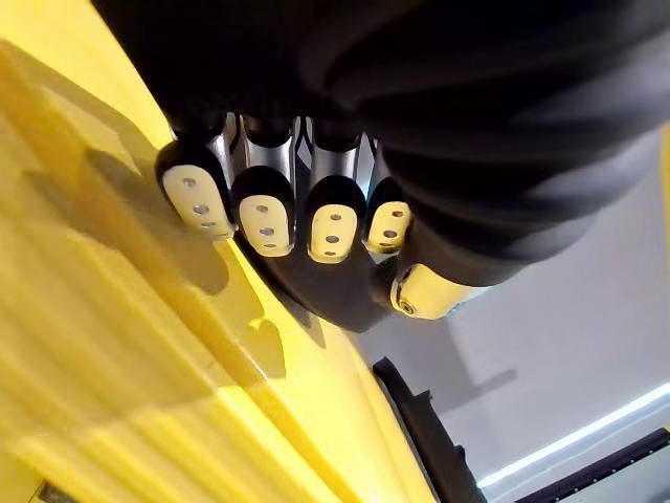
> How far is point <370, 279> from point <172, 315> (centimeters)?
8.4cm
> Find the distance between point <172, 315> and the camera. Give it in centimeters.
6.8cm
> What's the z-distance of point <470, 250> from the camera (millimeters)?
69mm
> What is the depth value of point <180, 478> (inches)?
2.5in
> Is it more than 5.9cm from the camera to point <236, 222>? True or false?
true
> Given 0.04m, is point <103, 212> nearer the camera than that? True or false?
false
